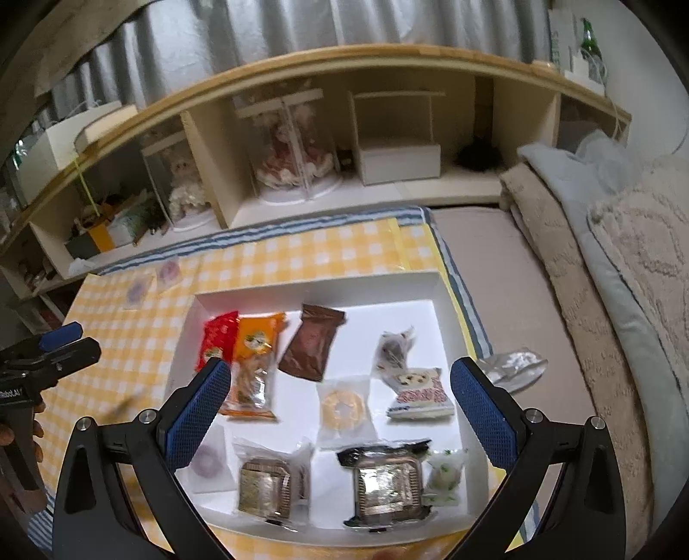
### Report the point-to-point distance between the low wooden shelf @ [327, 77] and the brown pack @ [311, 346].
About 0.535 m.

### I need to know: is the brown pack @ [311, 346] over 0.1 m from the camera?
yes

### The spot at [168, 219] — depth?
Close to 0.500 m.

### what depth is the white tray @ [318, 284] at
Its depth is about 0.298 m.

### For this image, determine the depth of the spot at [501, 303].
Roughly 0.314 m from the viewpoint.

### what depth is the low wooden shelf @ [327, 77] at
That's 0.445 m.

